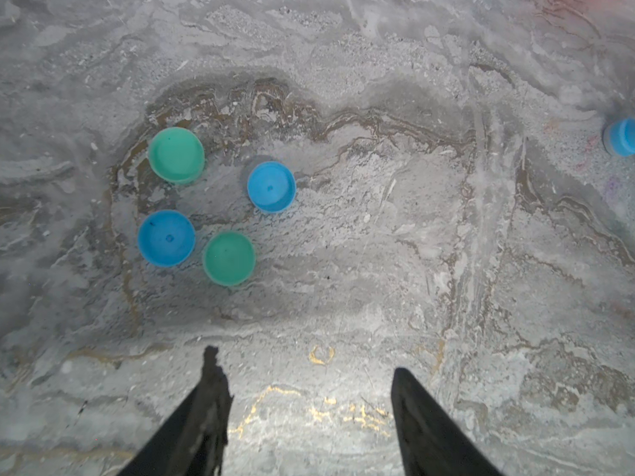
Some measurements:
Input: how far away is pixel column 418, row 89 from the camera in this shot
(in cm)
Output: 18.7
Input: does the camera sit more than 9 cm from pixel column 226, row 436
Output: yes
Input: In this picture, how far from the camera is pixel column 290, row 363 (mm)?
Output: 161
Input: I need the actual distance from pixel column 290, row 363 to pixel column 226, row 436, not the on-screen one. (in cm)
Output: 4.5
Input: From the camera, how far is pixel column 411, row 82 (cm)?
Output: 18.6
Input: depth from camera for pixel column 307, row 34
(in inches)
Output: 6.7
